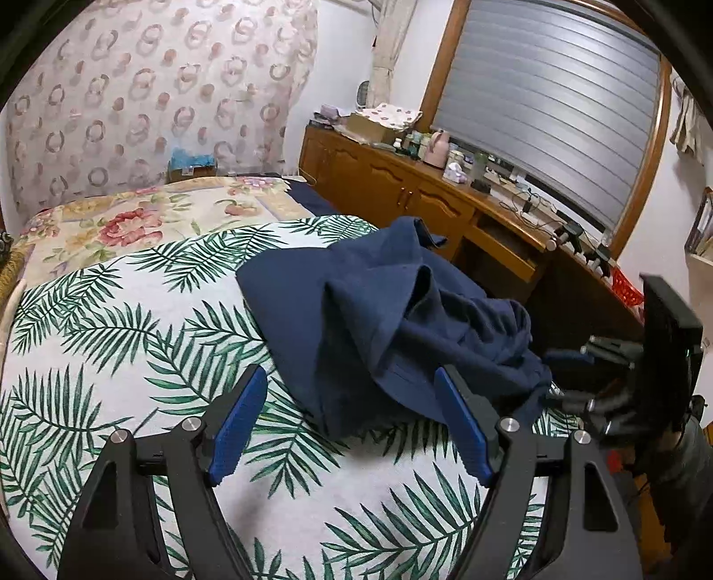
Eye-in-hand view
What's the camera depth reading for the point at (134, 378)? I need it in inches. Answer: I'd estimate 6.1 in.
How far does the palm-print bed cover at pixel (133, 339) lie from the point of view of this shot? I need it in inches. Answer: The camera is 7.0 in from the palm-print bed cover at pixel (133, 339).
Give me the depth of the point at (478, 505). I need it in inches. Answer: Somewhere near 5.9 in.
